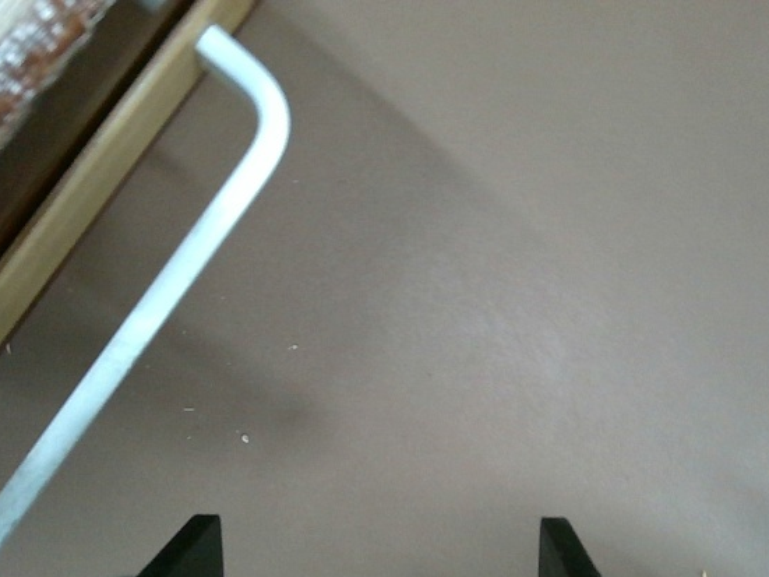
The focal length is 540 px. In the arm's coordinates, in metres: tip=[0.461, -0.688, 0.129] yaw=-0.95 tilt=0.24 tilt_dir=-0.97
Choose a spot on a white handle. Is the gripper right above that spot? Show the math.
White handle: pixel (229, 62)
Going straight down, the gripper lands at: (336, 433)
Offset right in the picture ≈ -0.041 m
Offset up in the picture ≈ 0.159 m
Picture right, in the arm's axes = (cos(yaw), sin(yaw)) = (cos(-0.95), sin(-0.95)) = (0.582, -0.813)
Picture up, in the arm's axes = (-sin(yaw), cos(yaw)) = (0.813, 0.582)
Move = offset right · picture right + offset up · picture up = -0.041 · (0.582, -0.813) + 0.159 · (0.813, 0.582) = (0.105, 0.126) m
Goal = tip + move = (0.461, -0.688) + (0.105, 0.126) = (0.566, -0.562) m
Length of the move = √(0.105² + 0.126²) = 0.164 m
Lined up (within 0.02 m)? 0.164 ≥ 0.02, so no
